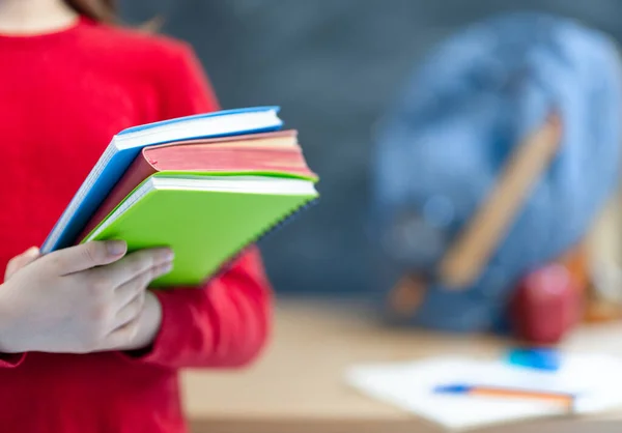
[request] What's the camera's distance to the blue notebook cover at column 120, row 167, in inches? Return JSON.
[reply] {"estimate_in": 38.6}
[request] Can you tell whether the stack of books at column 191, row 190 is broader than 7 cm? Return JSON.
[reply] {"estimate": true}
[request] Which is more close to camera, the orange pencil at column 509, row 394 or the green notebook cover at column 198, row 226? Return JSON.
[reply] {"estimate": "green notebook cover"}
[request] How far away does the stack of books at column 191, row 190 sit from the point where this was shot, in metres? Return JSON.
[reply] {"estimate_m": 0.976}
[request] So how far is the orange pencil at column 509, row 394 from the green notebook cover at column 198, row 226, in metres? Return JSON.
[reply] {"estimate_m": 0.503}
